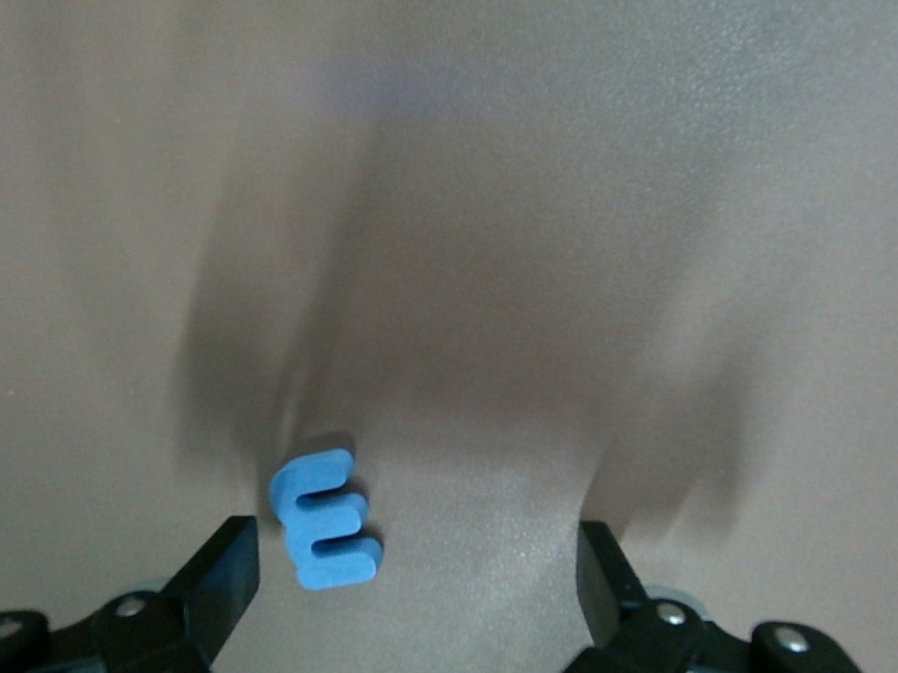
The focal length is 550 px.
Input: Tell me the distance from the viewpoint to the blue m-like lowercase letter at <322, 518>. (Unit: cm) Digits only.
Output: 14.7
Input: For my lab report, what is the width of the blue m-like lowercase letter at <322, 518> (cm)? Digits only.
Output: 2.4
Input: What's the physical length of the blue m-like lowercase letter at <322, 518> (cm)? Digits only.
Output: 3.8
